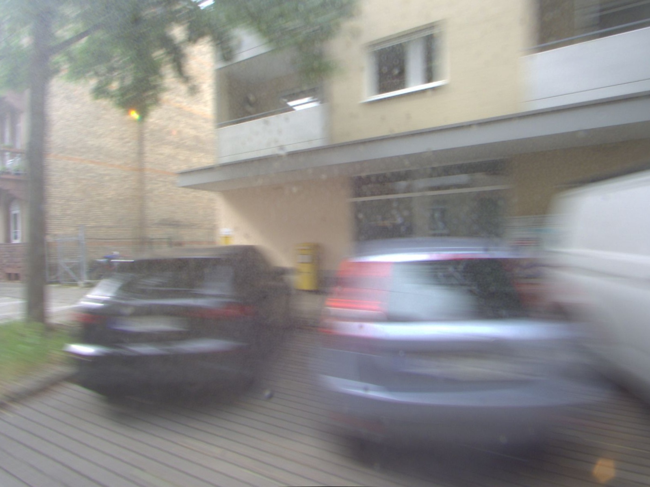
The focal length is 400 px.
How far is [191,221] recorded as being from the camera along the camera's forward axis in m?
22.1

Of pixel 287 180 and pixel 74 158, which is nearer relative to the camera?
pixel 287 180

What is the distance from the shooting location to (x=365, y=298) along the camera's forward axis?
2.61 metres

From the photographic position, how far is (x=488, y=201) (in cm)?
857

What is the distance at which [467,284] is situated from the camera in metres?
3.61

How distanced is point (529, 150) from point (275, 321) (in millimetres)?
5853

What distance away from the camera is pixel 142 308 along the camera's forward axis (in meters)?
3.33

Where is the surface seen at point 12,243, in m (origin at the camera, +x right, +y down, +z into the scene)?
(-13.58, -0.01, 17.43)

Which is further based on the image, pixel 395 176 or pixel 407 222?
pixel 395 176

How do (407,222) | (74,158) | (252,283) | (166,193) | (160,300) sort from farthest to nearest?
(166,193), (74,158), (407,222), (252,283), (160,300)

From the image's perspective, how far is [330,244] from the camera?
1056 cm

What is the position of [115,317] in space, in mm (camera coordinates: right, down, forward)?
(-1813, 622, 3461)

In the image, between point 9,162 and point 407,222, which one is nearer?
point 407,222

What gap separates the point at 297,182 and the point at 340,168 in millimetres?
2148

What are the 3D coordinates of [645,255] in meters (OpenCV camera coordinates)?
(2.44, 0.08, 3.03)

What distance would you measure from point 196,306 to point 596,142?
7.52 meters

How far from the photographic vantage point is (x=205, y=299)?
3438mm

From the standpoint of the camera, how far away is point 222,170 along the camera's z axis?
34.6 feet

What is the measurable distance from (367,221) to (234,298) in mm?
6788

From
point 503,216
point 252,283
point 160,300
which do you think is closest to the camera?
point 160,300

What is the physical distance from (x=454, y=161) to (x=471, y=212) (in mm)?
1137

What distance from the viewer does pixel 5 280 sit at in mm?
17844

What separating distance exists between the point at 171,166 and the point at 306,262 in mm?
13745
